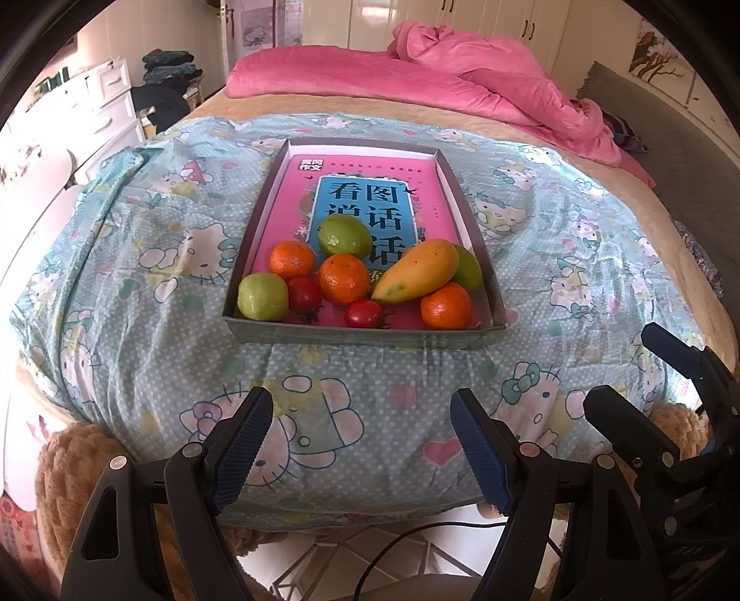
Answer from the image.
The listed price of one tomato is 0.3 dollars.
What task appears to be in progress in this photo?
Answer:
A gripper appears to be positioned to handle the fruit lying in a shallow tray on a bed.
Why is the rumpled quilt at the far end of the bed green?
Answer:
It is pink, not green.
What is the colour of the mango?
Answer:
Yellow-orange
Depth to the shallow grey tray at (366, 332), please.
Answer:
The shallow grey tray at (366, 332) appears at a camera distance of 8.0 inches.
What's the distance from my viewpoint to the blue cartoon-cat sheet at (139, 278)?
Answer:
From the look of it, the blue cartoon-cat sheet at (139, 278) is 9.0 inches from the camera.
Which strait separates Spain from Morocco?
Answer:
The Strait of Gibraltar separates Spain from Morocco.
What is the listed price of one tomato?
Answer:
0.3 dollars
